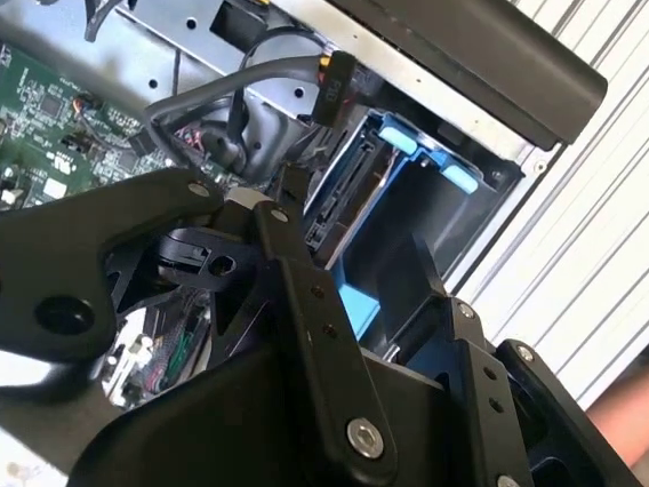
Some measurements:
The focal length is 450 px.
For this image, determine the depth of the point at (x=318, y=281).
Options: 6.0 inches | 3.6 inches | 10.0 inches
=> 3.6 inches
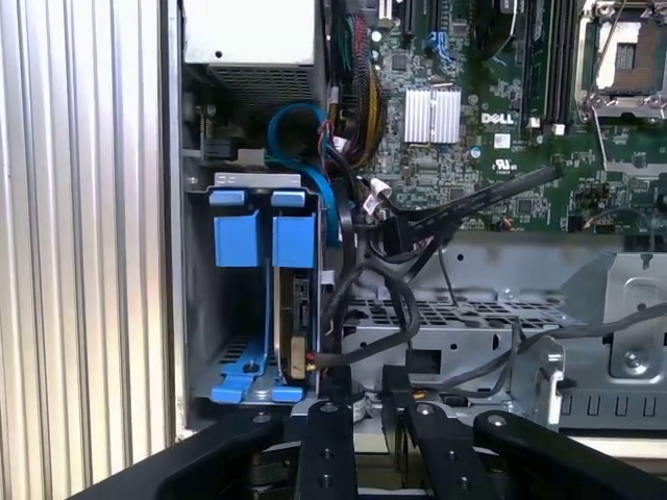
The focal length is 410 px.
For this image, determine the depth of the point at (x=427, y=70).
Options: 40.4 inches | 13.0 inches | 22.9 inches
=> 13.0 inches
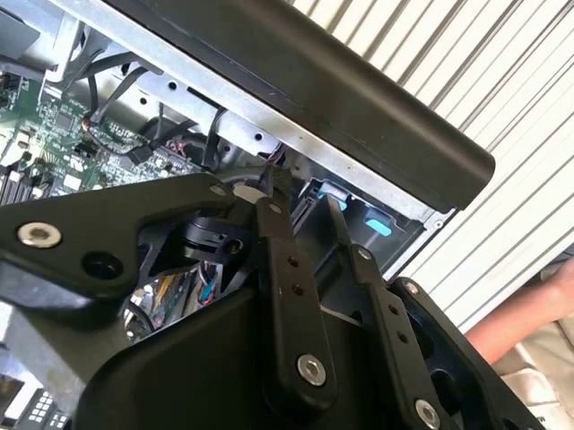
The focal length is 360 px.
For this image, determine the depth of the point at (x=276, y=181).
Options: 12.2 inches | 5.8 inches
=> 5.8 inches
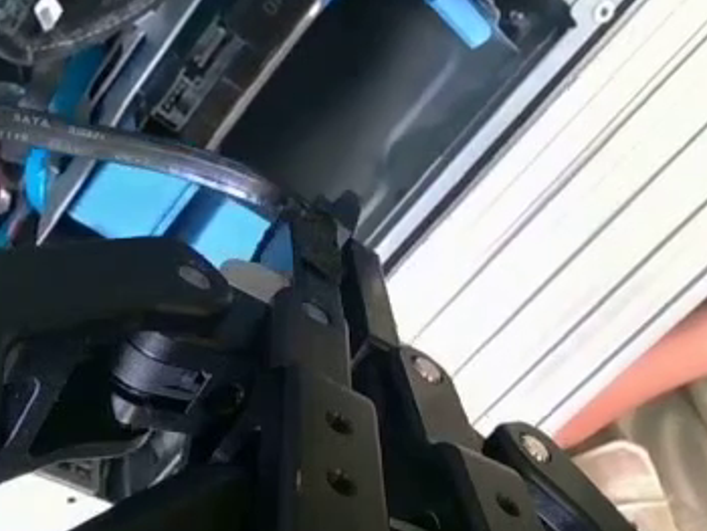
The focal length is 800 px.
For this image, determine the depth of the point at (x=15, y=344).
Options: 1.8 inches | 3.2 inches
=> 3.2 inches
